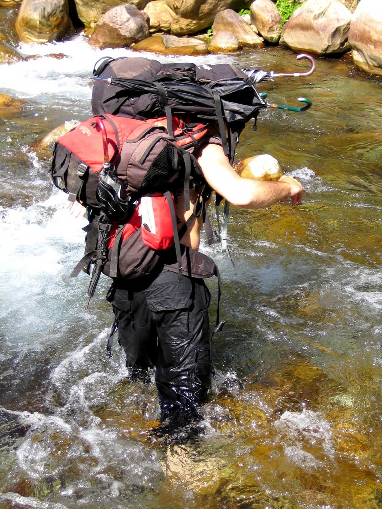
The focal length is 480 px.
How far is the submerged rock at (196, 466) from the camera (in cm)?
267.6
